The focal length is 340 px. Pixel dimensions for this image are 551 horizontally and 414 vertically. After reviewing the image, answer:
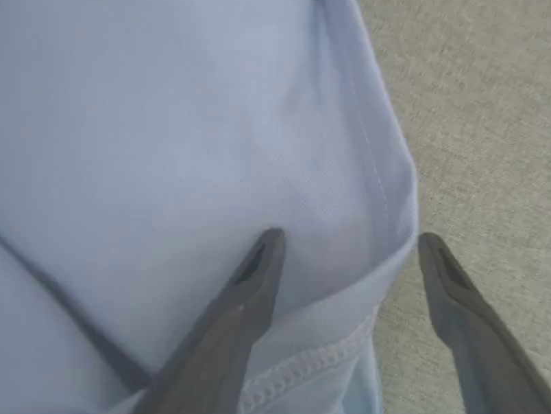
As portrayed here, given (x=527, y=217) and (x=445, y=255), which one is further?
(x=527, y=217)

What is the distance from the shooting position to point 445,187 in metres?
0.128

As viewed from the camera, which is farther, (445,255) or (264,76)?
(264,76)

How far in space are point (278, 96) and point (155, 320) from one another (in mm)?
96

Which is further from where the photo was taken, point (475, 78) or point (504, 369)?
point (475, 78)

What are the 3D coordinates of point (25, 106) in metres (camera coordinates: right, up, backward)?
(-0.091, 0.037, -0.140)

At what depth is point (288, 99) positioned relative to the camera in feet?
0.440

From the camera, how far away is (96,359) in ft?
0.434

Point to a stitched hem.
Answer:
(305, 368)

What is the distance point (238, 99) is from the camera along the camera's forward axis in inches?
5.33

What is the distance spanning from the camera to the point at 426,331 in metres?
0.127

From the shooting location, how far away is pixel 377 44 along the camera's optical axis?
0.132 m

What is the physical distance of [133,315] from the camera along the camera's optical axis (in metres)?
0.135

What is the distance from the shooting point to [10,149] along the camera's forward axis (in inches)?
5.49

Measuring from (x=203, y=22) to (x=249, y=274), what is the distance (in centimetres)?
10.1

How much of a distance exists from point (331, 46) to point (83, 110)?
0.097m

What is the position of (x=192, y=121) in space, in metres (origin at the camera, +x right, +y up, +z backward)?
(-0.031, 0.033, -0.137)

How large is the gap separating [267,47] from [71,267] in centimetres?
11.0
